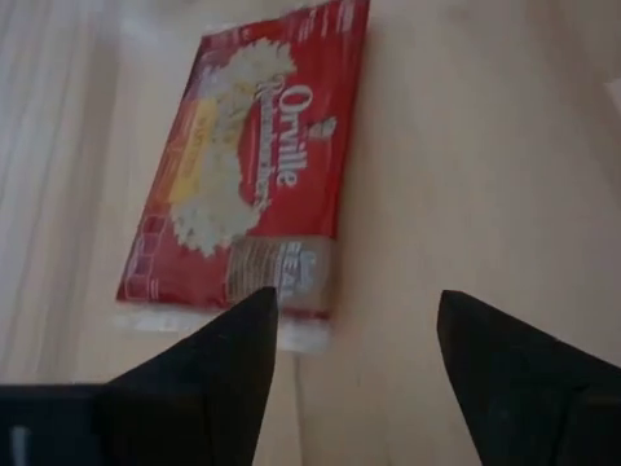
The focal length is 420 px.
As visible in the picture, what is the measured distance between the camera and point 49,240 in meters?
0.252

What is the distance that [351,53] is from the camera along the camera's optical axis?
0.199 meters

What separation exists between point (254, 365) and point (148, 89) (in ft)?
0.799

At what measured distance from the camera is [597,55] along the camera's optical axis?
0.164 meters

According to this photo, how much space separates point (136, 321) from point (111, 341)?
16 millimetres

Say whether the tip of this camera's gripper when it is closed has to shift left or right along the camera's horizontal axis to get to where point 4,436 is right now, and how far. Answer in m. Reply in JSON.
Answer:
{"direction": "left", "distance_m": 0.039}

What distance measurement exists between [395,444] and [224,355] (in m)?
0.101

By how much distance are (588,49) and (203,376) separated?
0.191 meters

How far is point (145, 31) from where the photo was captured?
0.301 m

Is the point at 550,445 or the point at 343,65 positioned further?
the point at 343,65

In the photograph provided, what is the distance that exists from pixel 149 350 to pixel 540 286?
0.167 m

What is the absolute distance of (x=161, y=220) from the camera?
208 mm

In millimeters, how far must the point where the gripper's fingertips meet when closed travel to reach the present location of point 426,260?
62

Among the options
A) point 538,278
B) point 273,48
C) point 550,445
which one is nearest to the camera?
point 550,445

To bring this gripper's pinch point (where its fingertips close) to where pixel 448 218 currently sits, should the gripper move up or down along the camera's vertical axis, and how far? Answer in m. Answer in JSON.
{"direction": "up", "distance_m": 0.026}

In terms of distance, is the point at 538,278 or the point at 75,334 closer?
the point at 538,278

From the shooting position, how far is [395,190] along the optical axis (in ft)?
0.582

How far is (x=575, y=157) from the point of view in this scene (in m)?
0.152

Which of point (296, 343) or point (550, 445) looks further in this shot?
point (296, 343)

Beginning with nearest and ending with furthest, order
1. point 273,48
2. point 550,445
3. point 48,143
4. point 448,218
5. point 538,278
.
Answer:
point 550,445 < point 538,278 < point 448,218 < point 273,48 < point 48,143

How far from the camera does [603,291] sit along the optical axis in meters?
0.135

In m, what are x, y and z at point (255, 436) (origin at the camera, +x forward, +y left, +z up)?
(0.085, 0.011, -0.041)

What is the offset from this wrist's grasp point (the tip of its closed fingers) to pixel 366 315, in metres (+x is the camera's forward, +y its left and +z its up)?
(0.054, -0.008, -0.012)

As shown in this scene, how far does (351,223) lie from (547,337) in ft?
0.363

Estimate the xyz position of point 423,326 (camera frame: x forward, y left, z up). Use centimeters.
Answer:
(15.3, -4.2, -3.5)

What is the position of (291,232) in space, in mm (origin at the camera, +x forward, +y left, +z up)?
(175, 8, 0)

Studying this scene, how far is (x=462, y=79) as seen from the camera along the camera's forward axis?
0.184 m
